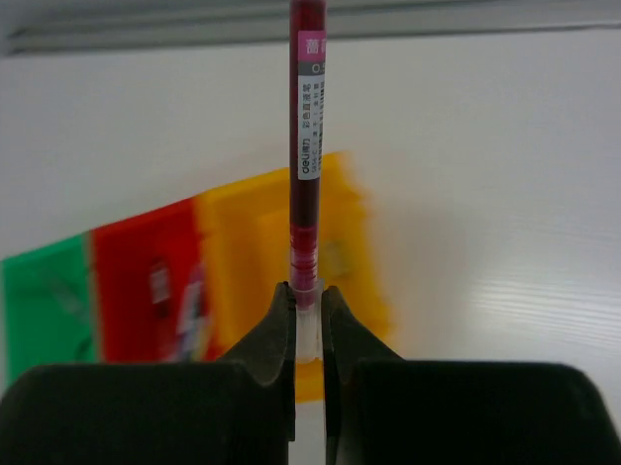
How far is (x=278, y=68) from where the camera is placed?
0.379 m

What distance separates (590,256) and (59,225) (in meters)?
0.523

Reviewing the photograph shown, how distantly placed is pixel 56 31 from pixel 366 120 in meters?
0.436

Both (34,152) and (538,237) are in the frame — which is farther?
(34,152)

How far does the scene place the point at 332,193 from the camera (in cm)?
34.1

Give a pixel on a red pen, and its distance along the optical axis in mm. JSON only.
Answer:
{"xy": [306, 141], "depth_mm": 101}

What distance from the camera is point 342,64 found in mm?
358

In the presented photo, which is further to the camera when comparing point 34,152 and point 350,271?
point 34,152

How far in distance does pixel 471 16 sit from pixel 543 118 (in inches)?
4.43

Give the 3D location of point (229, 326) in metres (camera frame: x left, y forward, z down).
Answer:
(0.063, 0.302, 0.073)

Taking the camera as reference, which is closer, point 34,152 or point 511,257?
point 511,257

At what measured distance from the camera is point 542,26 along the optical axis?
1.018 feet

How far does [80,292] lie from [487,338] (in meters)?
0.374

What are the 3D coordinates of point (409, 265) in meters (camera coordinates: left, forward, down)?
(-0.082, 0.320, 0.027)

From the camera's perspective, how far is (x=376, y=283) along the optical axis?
0.327 meters

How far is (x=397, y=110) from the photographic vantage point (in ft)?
1.104

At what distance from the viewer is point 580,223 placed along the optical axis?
0.282 meters

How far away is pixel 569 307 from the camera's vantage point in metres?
0.279
